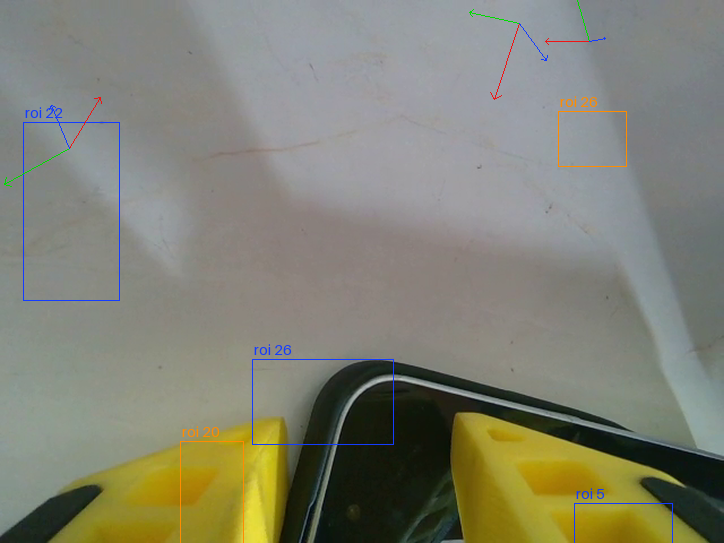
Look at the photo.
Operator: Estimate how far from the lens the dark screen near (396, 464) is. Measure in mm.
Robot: Approx. 98 millimeters.
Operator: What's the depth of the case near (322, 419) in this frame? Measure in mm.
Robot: Approx. 93 millimeters.
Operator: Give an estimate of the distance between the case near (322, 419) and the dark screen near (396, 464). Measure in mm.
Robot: Approx. 21 millimeters.
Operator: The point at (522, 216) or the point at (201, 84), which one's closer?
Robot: The point at (201, 84).
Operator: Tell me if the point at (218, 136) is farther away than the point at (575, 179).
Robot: No.
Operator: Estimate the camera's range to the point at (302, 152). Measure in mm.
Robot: Approx. 106 millimeters.
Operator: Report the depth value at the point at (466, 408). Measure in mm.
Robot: Approx. 107 millimeters.
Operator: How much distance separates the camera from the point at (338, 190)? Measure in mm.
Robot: Approx. 109 millimeters.
